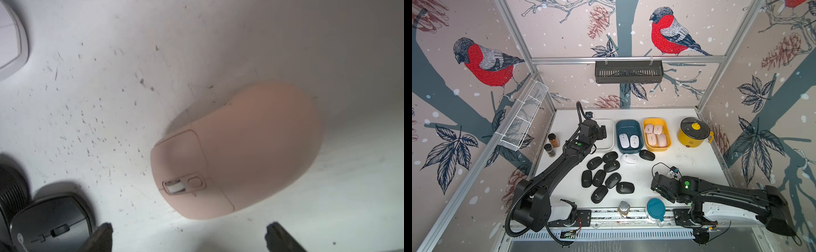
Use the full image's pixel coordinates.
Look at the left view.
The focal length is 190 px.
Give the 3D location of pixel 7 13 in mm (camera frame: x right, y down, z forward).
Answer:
(-158, -85, 144)

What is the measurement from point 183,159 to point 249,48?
75 mm

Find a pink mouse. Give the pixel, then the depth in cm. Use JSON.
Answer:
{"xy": [237, 153], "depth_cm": 10.3}

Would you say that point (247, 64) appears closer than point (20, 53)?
Yes

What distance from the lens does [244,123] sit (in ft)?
0.339

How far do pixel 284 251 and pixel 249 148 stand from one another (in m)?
0.044

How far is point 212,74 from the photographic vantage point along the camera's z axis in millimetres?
129

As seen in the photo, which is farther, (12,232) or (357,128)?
(12,232)

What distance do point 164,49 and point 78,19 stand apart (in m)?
0.078

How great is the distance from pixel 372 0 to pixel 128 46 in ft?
0.482

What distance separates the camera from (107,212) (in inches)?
7.00

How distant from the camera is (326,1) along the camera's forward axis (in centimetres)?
10.7

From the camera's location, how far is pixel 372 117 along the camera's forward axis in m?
0.113

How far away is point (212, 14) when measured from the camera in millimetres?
121

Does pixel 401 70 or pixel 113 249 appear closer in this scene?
pixel 401 70

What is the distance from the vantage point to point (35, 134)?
0.600ft

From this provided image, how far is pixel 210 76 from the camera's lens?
129 mm

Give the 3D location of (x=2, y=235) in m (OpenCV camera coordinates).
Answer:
(-0.213, 0.109, 0.192)
